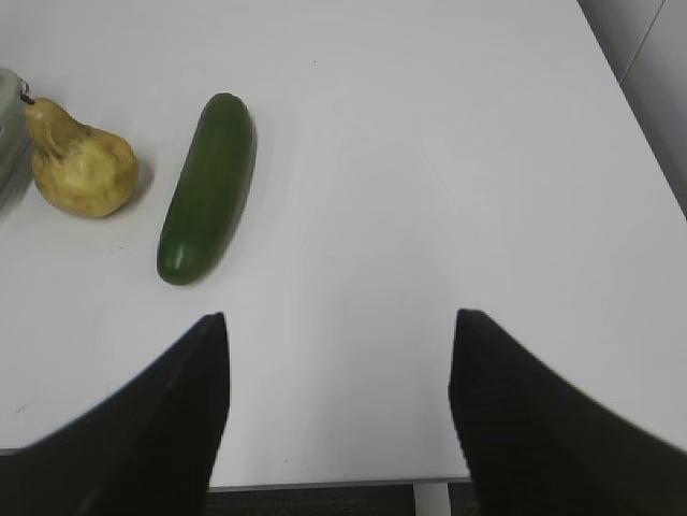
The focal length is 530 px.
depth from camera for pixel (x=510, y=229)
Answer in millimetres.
400 mm
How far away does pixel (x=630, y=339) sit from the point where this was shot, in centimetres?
34.9 cm
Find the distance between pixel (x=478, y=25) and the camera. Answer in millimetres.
553 mm
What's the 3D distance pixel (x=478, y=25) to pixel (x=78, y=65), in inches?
15.7 in
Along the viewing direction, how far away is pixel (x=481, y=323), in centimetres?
11.1 cm
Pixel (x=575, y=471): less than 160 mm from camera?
Yes
